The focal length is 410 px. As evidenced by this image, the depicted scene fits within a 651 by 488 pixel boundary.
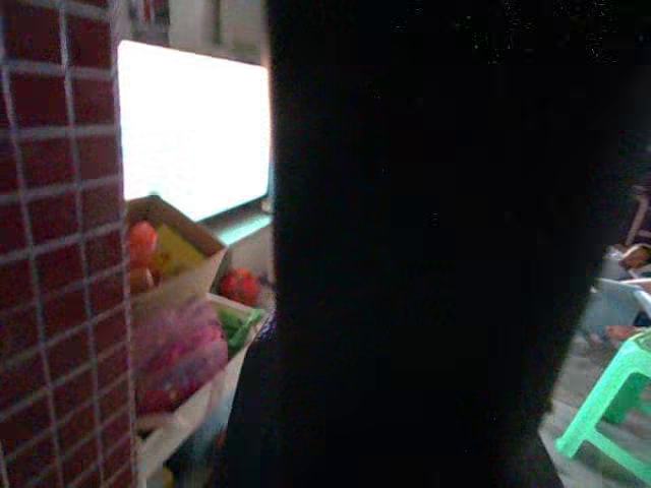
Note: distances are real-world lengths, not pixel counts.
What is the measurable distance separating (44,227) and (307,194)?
37.7cm

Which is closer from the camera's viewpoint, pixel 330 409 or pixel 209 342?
pixel 330 409

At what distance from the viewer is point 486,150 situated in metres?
0.052

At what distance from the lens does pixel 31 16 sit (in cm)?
30.0

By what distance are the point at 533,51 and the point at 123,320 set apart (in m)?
0.499

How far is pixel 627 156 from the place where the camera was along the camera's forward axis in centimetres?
5.1

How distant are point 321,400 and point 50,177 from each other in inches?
14.54

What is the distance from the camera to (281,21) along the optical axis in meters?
0.050

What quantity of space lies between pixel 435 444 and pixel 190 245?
103.1cm

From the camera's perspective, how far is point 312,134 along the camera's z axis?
52 mm

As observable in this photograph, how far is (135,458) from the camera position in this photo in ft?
1.814

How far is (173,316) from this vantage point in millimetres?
792

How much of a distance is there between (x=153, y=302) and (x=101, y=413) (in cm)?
32.8

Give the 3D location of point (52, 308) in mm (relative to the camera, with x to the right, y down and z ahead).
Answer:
(-247, 64, 374)

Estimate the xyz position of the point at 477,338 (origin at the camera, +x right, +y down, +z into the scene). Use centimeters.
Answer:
(2.1, 1.4, 5.8)

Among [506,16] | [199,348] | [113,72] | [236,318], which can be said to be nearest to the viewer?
[506,16]

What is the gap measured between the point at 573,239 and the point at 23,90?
1.236 feet

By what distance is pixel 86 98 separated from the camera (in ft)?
1.161

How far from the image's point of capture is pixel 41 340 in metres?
0.372

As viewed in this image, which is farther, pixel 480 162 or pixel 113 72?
pixel 113 72

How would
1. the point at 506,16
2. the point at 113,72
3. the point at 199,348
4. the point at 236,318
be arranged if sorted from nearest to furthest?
the point at 506,16 → the point at 113,72 → the point at 199,348 → the point at 236,318

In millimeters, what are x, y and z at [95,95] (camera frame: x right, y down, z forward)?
(-201, -125, 360)

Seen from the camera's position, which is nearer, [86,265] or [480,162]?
[480,162]
